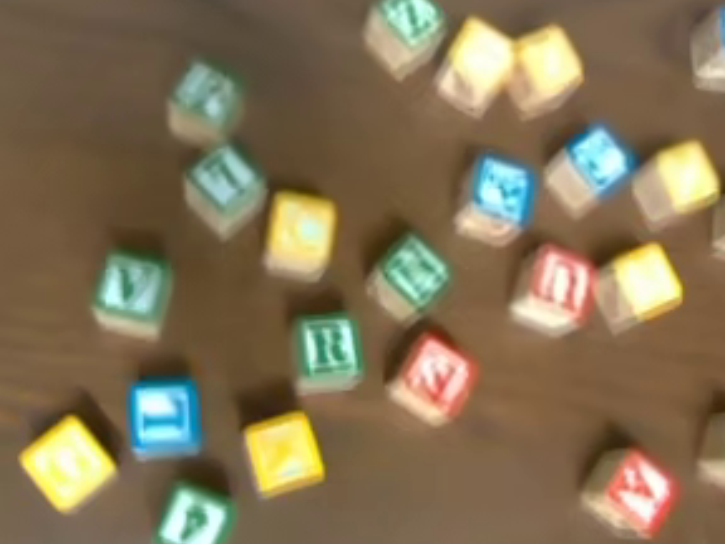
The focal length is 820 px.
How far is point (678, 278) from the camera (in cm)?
46.3
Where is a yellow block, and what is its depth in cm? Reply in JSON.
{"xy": [69, 467], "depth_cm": 36.0}
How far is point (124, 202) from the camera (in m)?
0.423
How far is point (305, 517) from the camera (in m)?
0.401
